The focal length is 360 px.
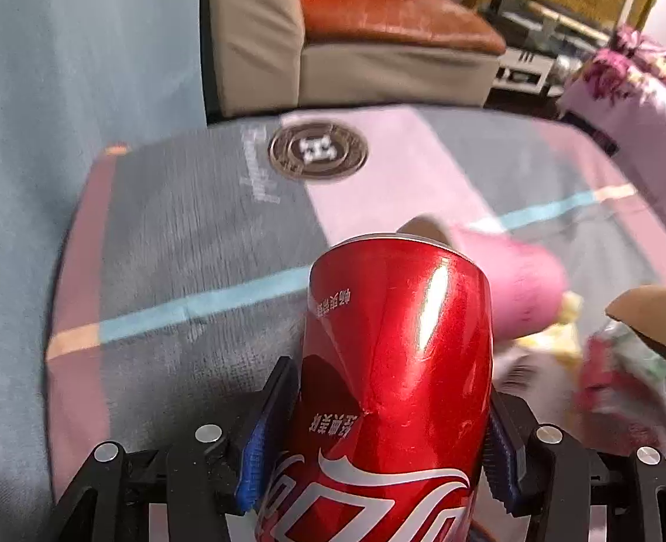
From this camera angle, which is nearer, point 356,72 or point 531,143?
point 531,143

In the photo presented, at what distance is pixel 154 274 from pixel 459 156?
0.266 meters

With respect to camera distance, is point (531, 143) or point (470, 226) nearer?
point (470, 226)

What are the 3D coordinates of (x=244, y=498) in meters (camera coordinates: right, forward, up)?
(-0.020, 0.062, -0.047)

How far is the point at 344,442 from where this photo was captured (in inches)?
2.62

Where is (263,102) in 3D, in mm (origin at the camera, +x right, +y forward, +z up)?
(-207, 923, 471)

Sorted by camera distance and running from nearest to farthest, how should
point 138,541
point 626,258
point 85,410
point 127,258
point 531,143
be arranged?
point 138,541 → point 85,410 → point 127,258 → point 626,258 → point 531,143

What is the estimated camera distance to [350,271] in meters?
0.086

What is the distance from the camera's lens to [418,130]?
31.4 cm

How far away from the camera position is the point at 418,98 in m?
1.011

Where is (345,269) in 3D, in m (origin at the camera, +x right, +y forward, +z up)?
(0.003, 0.087, 0.000)

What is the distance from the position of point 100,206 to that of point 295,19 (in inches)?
30.33

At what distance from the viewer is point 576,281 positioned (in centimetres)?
23.1

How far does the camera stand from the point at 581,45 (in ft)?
4.073

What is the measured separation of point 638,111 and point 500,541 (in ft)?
2.608

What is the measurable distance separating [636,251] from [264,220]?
33.9 centimetres

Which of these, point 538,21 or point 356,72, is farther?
point 538,21

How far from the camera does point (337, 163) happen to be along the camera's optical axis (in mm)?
281

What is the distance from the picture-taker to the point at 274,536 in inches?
2.51

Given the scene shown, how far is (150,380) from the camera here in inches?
6.83

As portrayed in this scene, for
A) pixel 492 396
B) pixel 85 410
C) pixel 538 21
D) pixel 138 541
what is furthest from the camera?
pixel 538 21

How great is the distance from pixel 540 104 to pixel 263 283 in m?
1.671

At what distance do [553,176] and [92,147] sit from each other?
452mm
